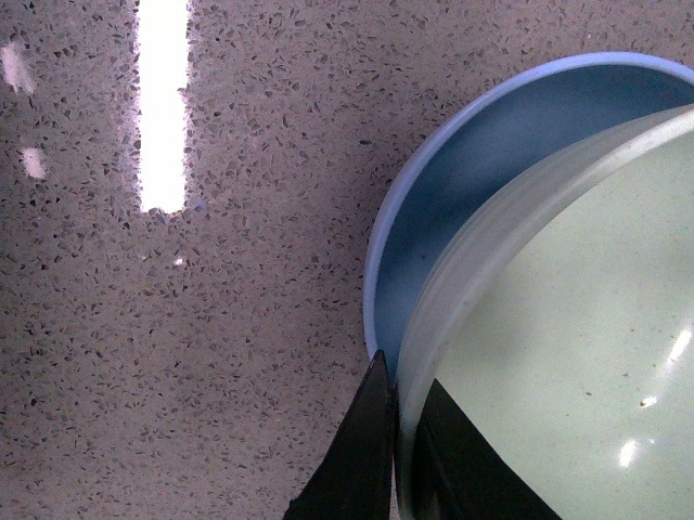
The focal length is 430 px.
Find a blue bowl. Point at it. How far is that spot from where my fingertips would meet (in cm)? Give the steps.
Where the fingertips would meet: at (381, 362), depth ≈ 10.0 cm
Blue bowl: at (632, 91), depth ≈ 12.4 cm
Forward = object depth - fingertip depth = 12.4 - 10.0 = 2.4 cm
Right of the fingertips ≈ 7.5 cm
Down from the fingertips ≈ -7.3 cm
Straight-line distance = √(forward² + right² + down²) = √(2.4² + 7.5² + (-7.3)²) = 10.7 cm
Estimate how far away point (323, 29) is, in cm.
14.4
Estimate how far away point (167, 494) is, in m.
0.183
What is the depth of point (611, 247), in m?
0.123
